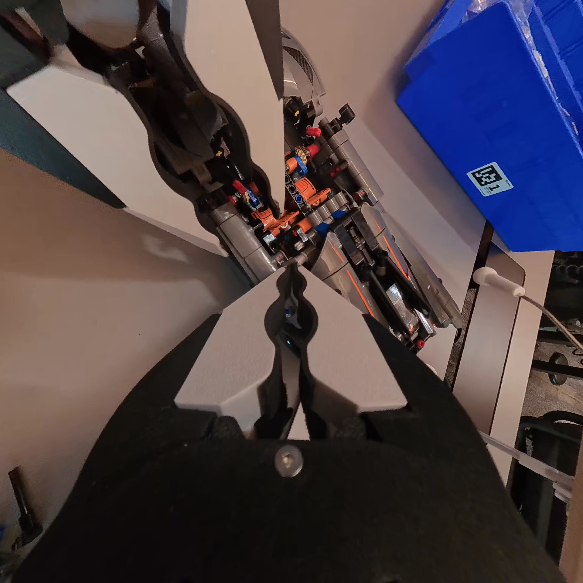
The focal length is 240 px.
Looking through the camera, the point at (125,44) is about 8.8 cm away.
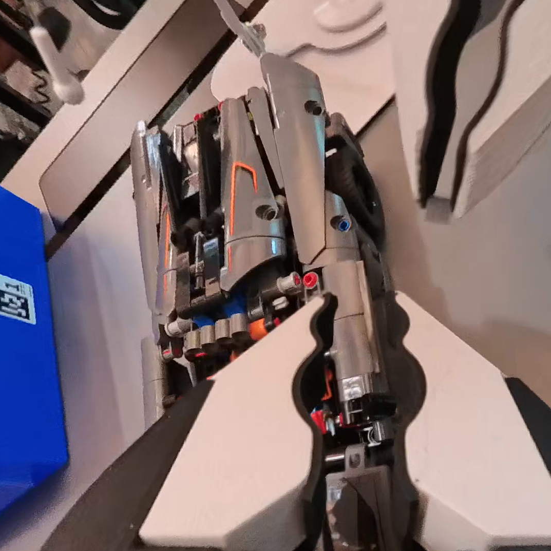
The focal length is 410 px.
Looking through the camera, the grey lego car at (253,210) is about 18.6 cm away.
